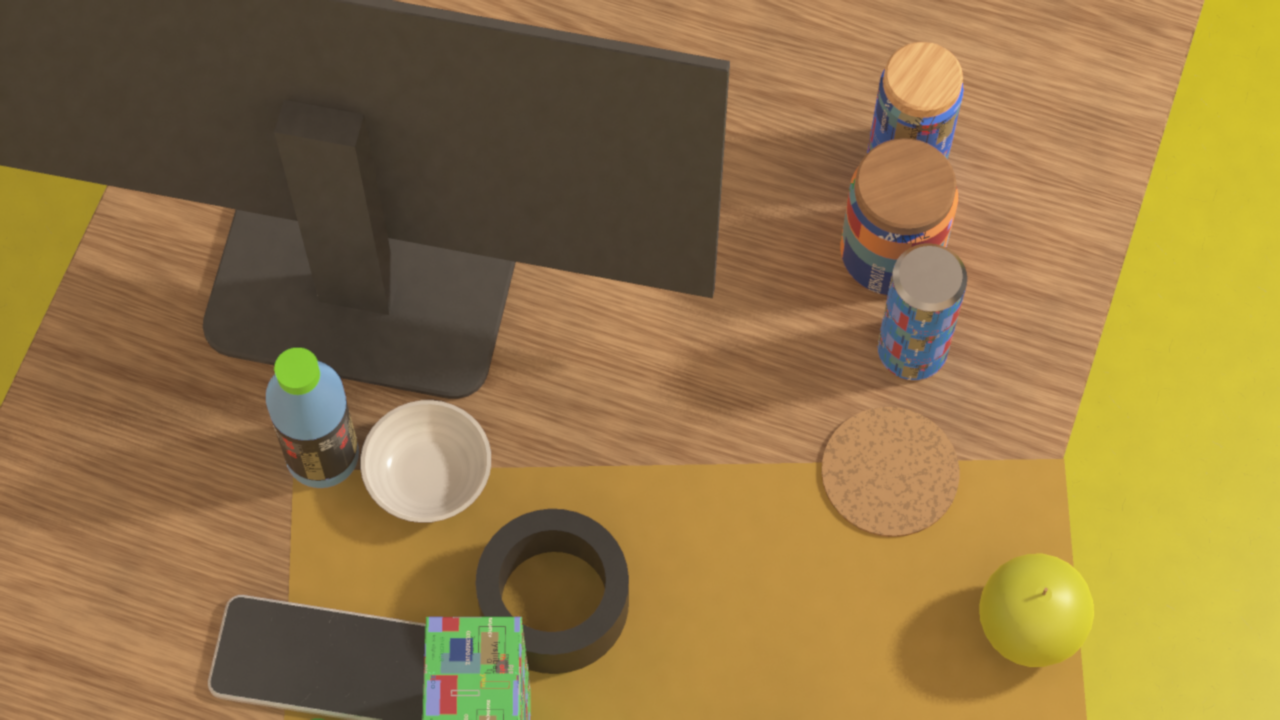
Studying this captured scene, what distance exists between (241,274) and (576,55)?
18.80 inches

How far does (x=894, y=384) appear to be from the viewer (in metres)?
1.98

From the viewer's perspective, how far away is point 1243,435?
277.1 centimetres

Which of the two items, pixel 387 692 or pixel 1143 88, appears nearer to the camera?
pixel 387 692

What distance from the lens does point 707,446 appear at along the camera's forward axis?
6.432ft

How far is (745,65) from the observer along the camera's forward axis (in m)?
2.09

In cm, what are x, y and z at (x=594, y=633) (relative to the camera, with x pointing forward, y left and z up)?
(185.2, 3.2, -19.2)

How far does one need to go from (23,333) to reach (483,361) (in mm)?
997

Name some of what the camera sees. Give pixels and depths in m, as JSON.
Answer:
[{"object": "can", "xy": [921, 311], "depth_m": 1.865}, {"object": "jar", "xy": [918, 97], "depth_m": 1.919}]

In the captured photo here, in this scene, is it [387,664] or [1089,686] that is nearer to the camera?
[387,664]

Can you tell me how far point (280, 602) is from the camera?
190.3 cm

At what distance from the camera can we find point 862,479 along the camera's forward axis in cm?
194.6

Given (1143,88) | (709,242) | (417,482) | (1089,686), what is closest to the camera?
(709,242)

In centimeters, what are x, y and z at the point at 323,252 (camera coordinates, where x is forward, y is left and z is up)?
(191.0, 22.9, 7.8)

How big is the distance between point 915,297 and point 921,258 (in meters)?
0.03

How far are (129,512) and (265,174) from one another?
0.903ft

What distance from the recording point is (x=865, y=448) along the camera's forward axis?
1955mm

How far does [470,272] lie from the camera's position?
6.579ft
